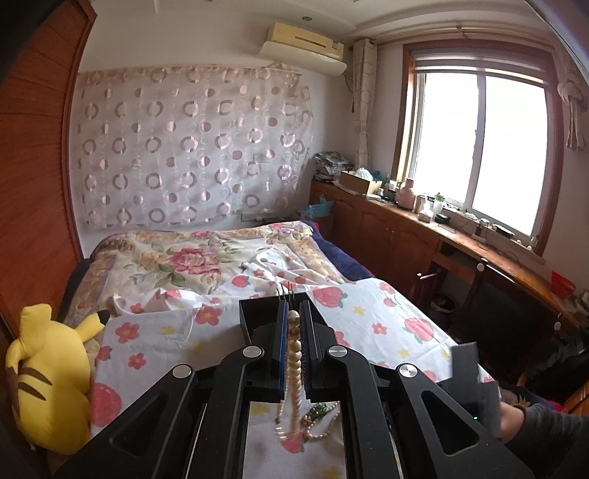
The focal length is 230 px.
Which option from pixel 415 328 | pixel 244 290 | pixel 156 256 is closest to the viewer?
pixel 415 328

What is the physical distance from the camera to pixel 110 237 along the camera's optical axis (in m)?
1.036

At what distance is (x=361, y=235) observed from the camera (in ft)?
5.968

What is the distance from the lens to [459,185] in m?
1.450

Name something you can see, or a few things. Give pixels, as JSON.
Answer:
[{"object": "pearl necklace", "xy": [295, 354]}, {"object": "yellow plush toy", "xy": [48, 380]}]

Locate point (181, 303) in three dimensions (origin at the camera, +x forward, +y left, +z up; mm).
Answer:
(665, 368, -171)

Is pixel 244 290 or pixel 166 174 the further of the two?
pixel 166 174

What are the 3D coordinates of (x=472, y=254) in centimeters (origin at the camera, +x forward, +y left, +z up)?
(100.7, -102.2, -2.1)

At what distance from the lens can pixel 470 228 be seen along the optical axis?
1271mm

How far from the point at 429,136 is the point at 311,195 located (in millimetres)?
1370

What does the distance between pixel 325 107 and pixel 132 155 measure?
6.335 ft

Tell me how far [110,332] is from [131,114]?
1.884 meters

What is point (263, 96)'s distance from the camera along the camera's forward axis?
171.4cm

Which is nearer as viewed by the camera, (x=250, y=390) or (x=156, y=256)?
(x=250, y=390)

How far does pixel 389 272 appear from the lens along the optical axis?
1.601 metres

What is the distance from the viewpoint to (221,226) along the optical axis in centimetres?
212.6

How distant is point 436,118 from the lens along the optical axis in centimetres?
147.8

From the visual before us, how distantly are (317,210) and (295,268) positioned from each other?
39.71 inches
